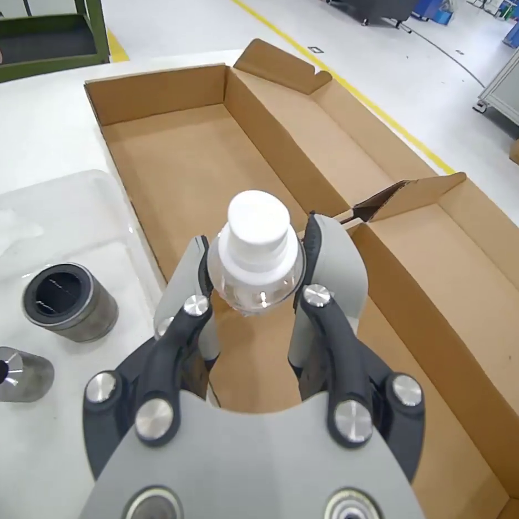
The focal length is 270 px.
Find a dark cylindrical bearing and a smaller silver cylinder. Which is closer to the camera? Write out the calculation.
Dark cylindrical bearing: pixel (64, 300), depth ≈ 22.2 cm
Smaller silver cylinder: pixel (4, 373), depth ≈ 18.7 cm
Depths: 18.7 < 22.2
Answer: smaller silver cylinder
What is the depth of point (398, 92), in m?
1.96
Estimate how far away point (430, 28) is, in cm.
324.2
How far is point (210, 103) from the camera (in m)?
0.45
